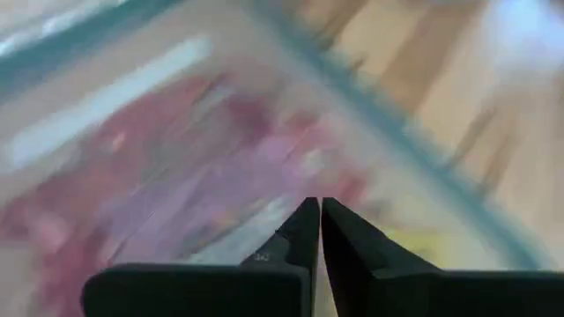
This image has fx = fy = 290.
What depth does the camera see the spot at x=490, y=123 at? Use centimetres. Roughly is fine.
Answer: 28 cm.
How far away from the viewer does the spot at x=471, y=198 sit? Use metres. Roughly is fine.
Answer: 0.25 m.
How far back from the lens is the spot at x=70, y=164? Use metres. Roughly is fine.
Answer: 0.19 m.
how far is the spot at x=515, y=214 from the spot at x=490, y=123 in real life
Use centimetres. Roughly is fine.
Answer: 9 cm.
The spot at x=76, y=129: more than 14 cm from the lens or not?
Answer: Yes.
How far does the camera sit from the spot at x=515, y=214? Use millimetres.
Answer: 255 mm.
